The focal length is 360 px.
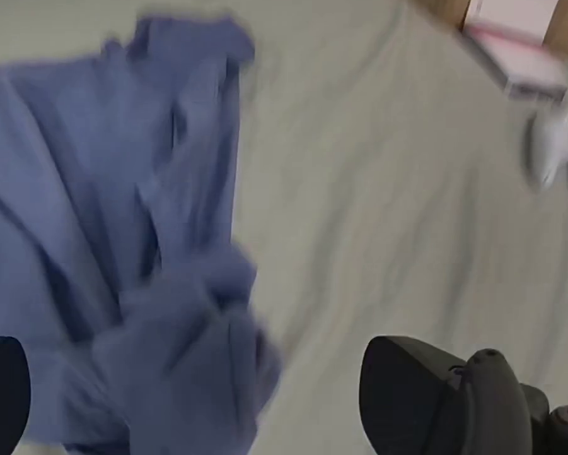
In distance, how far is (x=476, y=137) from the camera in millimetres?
367

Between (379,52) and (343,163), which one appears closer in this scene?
(343,163)

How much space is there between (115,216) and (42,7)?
1.503 feet

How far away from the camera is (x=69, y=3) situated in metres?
0.411

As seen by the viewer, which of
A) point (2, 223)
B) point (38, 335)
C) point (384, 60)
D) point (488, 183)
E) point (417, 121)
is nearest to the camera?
point (38, 335)

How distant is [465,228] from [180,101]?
0.282 metres

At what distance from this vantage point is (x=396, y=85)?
38.7cm

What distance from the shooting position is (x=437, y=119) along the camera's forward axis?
0.369 meters

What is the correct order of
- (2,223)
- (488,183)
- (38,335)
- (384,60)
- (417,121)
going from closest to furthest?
(38,335), (2,223), (488,183), (417,121), (384,60)

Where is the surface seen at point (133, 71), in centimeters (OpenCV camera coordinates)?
(-14.7, -15.8, 31.4)

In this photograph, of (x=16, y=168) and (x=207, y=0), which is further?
(x=207, y=0)

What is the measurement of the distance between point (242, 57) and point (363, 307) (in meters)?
0.271

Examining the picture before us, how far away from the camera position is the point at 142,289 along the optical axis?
8.40 inches

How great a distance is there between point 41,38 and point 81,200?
31.3 cm

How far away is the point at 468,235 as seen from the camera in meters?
0.299

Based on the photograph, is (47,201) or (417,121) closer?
(47,201)

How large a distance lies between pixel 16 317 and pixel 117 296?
7.8 cm

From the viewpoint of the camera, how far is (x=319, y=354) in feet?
0.763

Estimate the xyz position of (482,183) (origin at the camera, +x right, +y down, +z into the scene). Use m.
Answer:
(0.204, -0.037, 0.334)

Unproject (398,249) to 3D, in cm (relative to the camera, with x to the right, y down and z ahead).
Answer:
(9.1, 1.9, 28.1)

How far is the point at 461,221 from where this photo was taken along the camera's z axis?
0.305 m

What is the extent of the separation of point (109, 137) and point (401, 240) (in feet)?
0.852

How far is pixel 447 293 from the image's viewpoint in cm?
26.9
